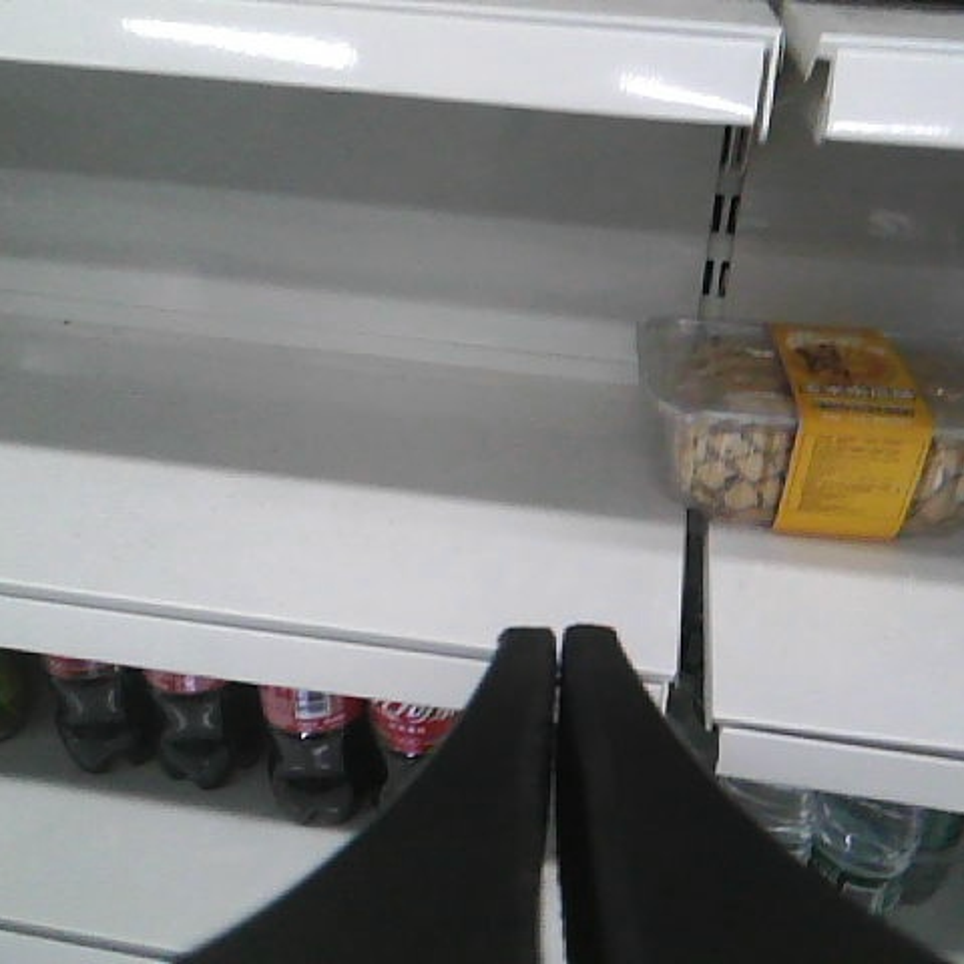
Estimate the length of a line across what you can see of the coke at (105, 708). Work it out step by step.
True span ≈ 7.2 cm
Edges: (56, 717), (149, 701)
Span in the image = √((149 − 56)² + (717 − 701)²) = 94 px
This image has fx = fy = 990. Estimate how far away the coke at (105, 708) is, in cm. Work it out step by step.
Distance from the camera = focal length × true span / span in the image = 990 × 7.2 / 94 = 75.8 cm
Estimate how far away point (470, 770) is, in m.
0.083
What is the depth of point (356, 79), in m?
0.355
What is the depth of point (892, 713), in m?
0.471
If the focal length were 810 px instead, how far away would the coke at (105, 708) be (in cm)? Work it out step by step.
Distance from the camera = focal length × true span / span in the image = 810 × 7.2 / 94 = 62.0 cm
